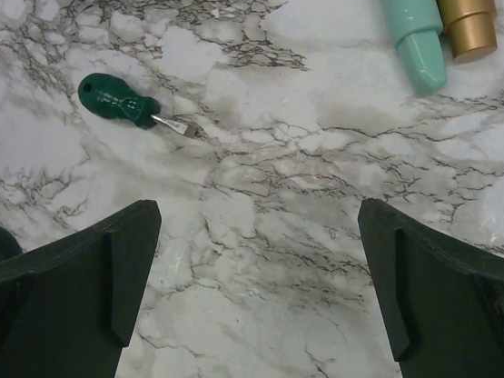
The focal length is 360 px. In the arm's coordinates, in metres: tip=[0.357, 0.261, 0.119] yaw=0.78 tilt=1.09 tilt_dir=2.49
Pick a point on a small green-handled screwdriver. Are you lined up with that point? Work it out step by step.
Small green-handled screwdriver: pixel (105, 95)
Spot straight below the gripper: (301, 219)
Gap right in the image ≈ -0.138 m
Gap up in the image ≈ 0.092 m
Image right, in the arm's axes = (cos(yaw), sin(yaw)) = (cos(0.78), sin(0.78)) = (0.711, 0.703)
Image up, in the arm's axes = (-sin(yaw), cos(yaw)) = (-0.703, 0.711)
Move = gap right · image right + gap up · image up = -0.138 · (0.711, 0.703) + 0.092 · (-0.703, 0.711) = (-0.163, -0.032) m
Goal = tip + move = (0.357, 0.261) + (-0.163, -0.032) = (0.194, 0.229) m
Length of the move = √((-0.163)² + (-0.032)²) = 0.166 m
Lined up (within 0.02 m)? 0.166 ≥ 0.02, so no
